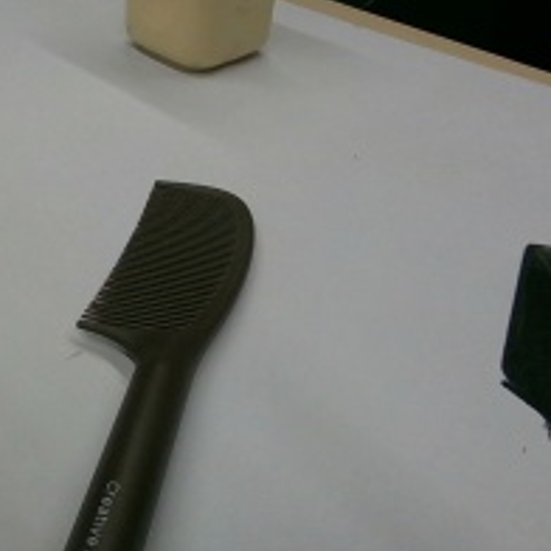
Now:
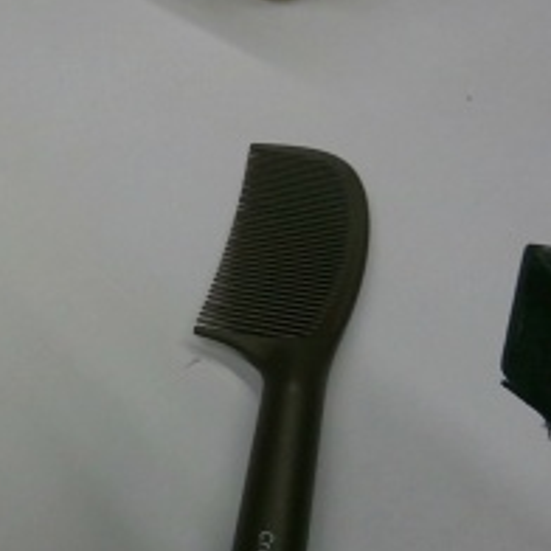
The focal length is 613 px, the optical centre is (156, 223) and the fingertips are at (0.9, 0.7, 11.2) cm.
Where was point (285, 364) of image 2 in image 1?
[155, 350]
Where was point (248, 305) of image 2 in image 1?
[130, 304]
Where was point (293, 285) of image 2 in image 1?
[175, 289]
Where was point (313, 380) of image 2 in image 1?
[180, 365]
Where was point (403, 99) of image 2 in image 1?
[297, 154]
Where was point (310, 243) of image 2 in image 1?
[196, 257]
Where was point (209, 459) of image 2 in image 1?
[76, 437]
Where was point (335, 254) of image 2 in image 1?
[218, 265]
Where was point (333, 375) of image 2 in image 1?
[204, 364]
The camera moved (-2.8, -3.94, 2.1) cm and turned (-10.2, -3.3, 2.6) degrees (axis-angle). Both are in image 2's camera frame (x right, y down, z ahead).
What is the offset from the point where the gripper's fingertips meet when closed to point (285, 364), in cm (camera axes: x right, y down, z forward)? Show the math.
Same point in image 1: (155, 350)
Lens distortion: small
With the camera's turn undone = (155, 350) rotated by (10.2, 3.3, -2.6) degrees = (193, 238)
Disparity in y = 238 - 364 = -126 px
Pixels from centre = 238 - 223 = 15 px
Depth = (focal length * move down - pixels from centre * move ahead) / disparity = (613 * (-3.94) - 15 * 2.1) / (-126) = (-2415.22 - 31.5) / (-126) = -2446.72 / (-126) = 19.4 cm
Right of the camera = (x - centre x) * depth / focal length = (285 - 156) * 19.4 / 613 = 4.1 cm
Down from the camera = (y - centre y) * depth / focal length = (364 - 223) * 19.4 / 613 = 4.5 cm
Offset = (right, down, depth) - fingertips = (4.1, 4.5, 19.4) - (0.9, 0.7, 11.2) = (3.2, 3.8, 8.2) cm
Would closing now pinch that exact spot? no
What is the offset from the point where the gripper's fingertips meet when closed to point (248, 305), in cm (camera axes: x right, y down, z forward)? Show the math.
Same point in image 1: (130, 304)
Lens distortion: small
With the camera's turn undone = (130, 304) rotated by (10.2, 3.3, -2.6) degrees = (167, 195)
Disparity in y = 195 - 305 = -110 px
Pixels from centre = 195 - 223 = -28 px
Depth = (focal length * move down - pixels from centre * move ahead) / disparity = (613 * (-3.94) - (-28) * 2.1) / (-110) = (-2415.22 - (-58.8)) / (-110) = -2356.42 / (-110) = 21.4 cm
Right of the camera = (x - centre x) * depth / focal length = (248 - 156) * 21.4 / 613 = 3.2 cm
Down from the camera = (y - centre y) * depth / focal length = (305 - 223) * 21.4 / 613 = 2.9 cm
Offset = (right, down, depth) - fingertips = (3.2, 2.9, 21.4) - (0.9, 0.7, 11.2) = (2.3, 2.2, 10.2) cm
Would closing now pinch that exact spot? no
